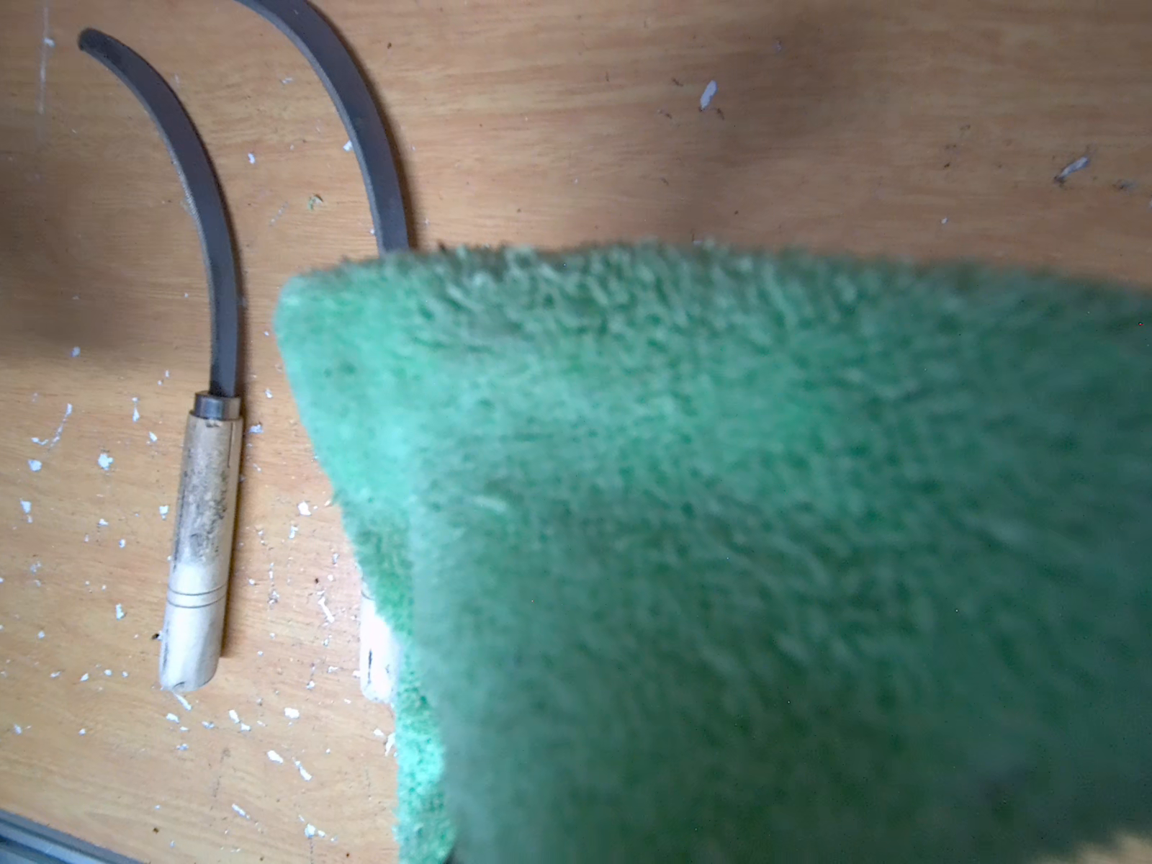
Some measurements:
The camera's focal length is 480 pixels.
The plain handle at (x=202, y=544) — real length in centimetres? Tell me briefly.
Roughly 12.7 cm at its longest.
